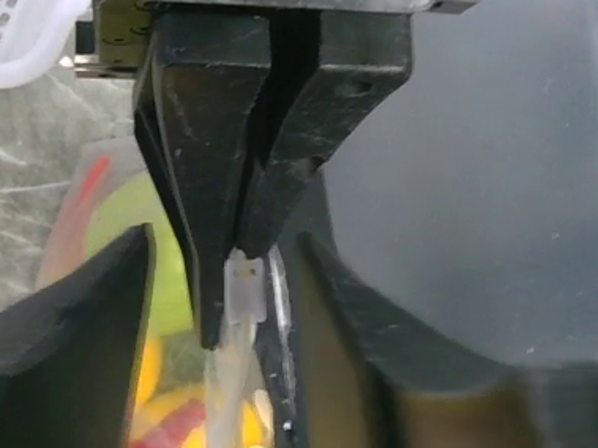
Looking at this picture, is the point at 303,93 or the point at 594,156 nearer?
the point at 303,93

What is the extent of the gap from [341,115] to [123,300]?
0.195ft

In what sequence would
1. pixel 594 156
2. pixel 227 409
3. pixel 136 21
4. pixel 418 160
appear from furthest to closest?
pixel 594 156, pixel 418 160, pixel 227 409, pixel 136 21

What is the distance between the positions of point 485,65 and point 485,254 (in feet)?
0.603

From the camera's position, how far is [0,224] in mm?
393

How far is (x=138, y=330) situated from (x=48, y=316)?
0.035 m

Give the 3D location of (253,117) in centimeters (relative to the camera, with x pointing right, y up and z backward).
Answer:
(-1.1, 2.5, -14.1)

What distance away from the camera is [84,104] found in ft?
1.404

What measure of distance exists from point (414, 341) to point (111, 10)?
0.079m

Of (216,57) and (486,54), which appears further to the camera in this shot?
(486,54)

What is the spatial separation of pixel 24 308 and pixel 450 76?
0.540 meters

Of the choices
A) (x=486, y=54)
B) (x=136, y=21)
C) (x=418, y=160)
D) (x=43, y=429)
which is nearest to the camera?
(x=43, y=429)

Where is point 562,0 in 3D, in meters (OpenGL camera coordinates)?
(0.282, 0.240, -0.665)

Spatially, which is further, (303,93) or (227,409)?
(227,409)

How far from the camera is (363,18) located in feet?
0.380

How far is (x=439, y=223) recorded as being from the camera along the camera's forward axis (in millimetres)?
545

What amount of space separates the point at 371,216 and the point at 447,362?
1.439 ft

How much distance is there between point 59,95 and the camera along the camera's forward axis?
1.380 ft

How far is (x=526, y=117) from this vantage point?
61.2 centimetres

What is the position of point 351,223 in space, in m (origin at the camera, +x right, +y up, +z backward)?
(0.041, 0.002, -0.505)

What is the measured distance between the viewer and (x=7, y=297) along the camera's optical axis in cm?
39.0

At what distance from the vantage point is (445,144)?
56.2cm

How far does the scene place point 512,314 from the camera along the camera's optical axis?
56.4cm
